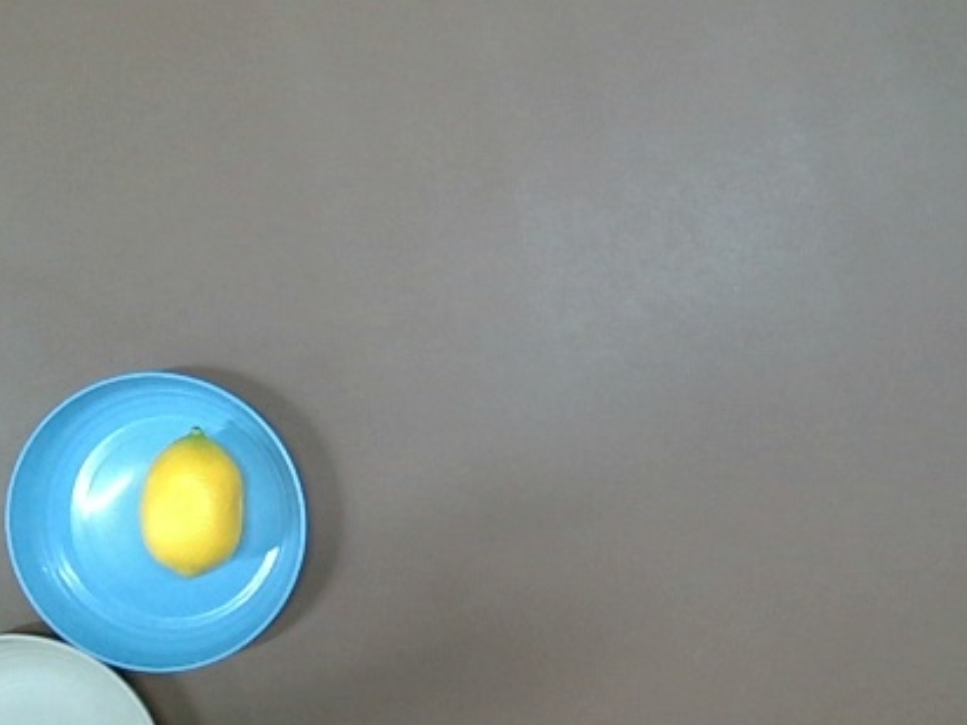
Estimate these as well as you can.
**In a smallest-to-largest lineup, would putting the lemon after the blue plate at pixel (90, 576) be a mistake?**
yes

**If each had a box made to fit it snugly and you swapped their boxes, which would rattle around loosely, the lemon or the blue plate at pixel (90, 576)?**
the lemon

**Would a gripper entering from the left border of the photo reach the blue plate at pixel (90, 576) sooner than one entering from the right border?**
yes

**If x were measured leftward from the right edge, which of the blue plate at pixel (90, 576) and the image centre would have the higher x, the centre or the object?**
the object

